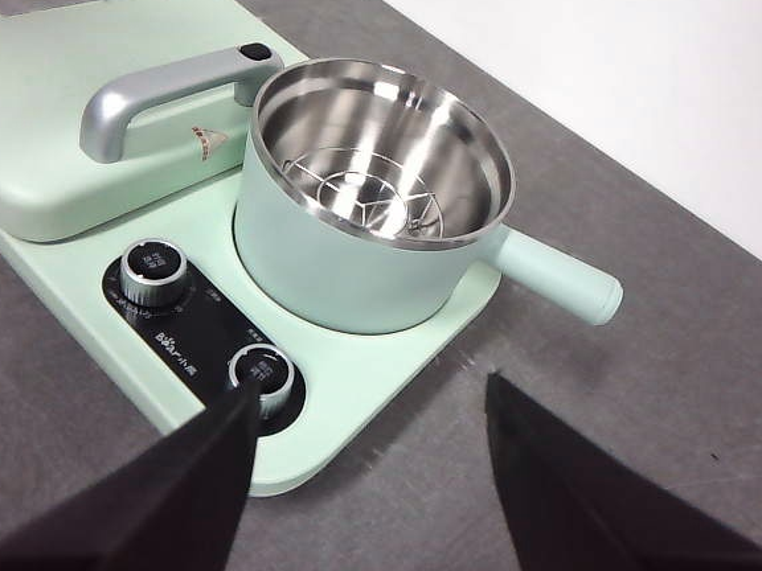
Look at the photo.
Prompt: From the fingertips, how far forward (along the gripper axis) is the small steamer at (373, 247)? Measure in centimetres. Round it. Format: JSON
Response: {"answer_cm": 17}

